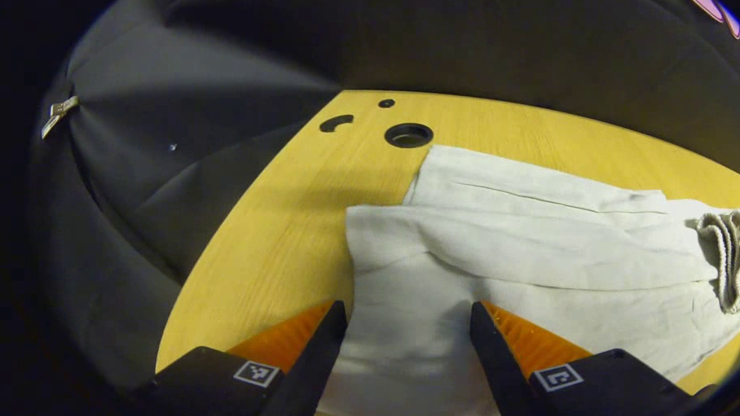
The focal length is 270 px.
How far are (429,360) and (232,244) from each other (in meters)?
0.170

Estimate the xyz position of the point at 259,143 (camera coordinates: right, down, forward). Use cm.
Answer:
(-20.8, -13.0, 44.0)

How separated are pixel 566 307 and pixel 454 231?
0.300 ft

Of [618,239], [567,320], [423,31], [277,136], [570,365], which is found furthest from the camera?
[277,136]

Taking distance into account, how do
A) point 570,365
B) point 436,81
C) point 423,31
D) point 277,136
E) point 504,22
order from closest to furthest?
1. point 570,365
2. point 504,22
3. point 423,31
4. point 436,81
5. point 277,136

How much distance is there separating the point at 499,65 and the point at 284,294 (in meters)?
0.359

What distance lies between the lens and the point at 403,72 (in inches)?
12.31

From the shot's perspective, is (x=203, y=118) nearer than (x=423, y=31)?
No

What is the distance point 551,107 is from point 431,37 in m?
0.212

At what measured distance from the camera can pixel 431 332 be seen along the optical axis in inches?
4.84

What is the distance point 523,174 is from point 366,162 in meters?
0.149

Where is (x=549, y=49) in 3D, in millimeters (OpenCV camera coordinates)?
(202, -218, 198)

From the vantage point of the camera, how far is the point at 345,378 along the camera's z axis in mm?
109

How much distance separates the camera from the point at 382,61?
300mm

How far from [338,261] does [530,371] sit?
134 mm

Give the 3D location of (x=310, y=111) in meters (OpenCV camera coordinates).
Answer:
(-0.105, -0.183, 0.407)

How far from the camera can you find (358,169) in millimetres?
239

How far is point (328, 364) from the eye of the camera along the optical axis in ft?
0.341

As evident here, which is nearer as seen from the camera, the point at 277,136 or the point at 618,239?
the point at 618,239

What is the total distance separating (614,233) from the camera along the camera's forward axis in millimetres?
138

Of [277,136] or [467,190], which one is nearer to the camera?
[467,190]

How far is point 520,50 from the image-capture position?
0.718 ft

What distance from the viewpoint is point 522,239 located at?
0.146m
